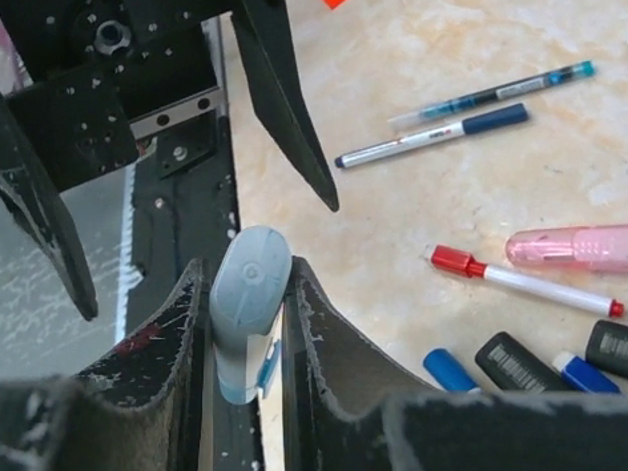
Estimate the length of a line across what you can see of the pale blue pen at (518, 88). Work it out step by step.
Actual size ~ 13.9 cm
Endpoints: (390, 125), (592, 67)
Size in the image = sqrt((592 - 390)**2 + (125 - 67)**2) = 210 px
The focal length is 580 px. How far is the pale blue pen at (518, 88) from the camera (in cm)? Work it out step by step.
Distance from the camera = focal length * actual size / size in the image = 580 * 13.9 / 210 = 38.4 cm
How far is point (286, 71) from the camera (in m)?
0.211
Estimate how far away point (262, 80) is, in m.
0.224
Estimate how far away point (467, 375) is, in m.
0.311
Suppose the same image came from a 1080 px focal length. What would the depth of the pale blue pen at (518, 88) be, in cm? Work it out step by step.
Distance from the camera = focal length * actual size / size in the image = 1080 * 13.9 / 210 = 71.5 cm
